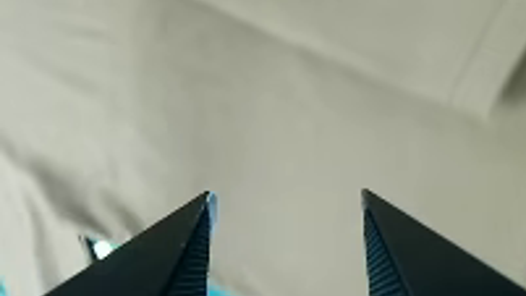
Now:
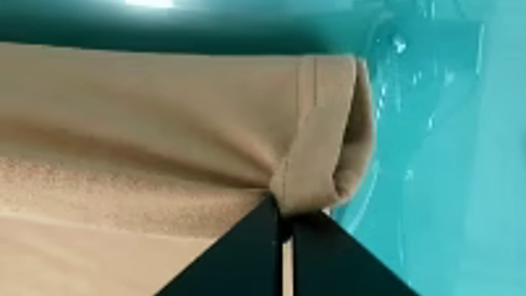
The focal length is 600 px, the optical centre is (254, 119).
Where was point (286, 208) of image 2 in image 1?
moved
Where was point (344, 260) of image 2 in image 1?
on the gripper
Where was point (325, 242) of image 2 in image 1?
on the gripper
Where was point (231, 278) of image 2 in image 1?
on the gripper
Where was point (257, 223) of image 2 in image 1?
on the gripper
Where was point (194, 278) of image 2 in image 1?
on the gripper
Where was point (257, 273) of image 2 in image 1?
on the gripper
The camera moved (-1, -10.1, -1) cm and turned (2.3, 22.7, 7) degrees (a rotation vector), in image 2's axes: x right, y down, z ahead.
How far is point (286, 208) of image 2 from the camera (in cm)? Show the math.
Match in image 1: it moved, so can't triangulate
Depth ≈ 15.0 cm
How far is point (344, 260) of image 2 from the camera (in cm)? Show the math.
Match in image 1: it moves with the camera, so can't triangulate
Depth ≈ 12.4 cm
